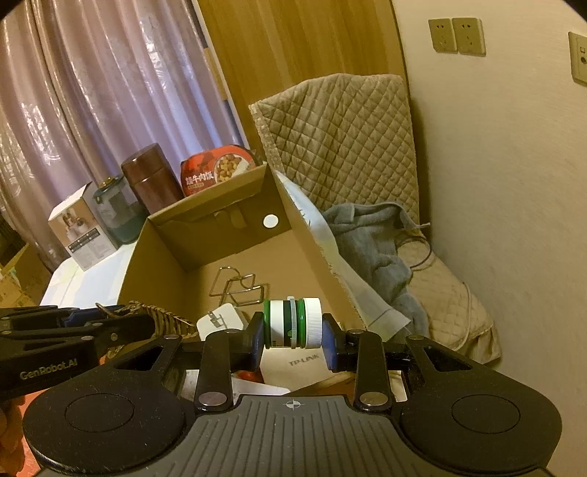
Please tell me the depth of point (218, 420) as seen from the camera. (Unit: m) Roughly is fine. Number only. Answer: 0.05
Out of point (167, 84) and point (435, 207), which one is the farther away? Answer: point (167, 84)
Quick sanity check: point (144, 83) more than 3m out from the camera? Answer: no
Please report how much more distance separates the camera from point (263, 180) than from point (330, 348). (Unit: m) Roughly is fine. Number only. Answer: 0.31
Checking: how far is point (121, 177) from my camera right now? (Unit: m) Roughly is fine. Number only. Answer: 0.58
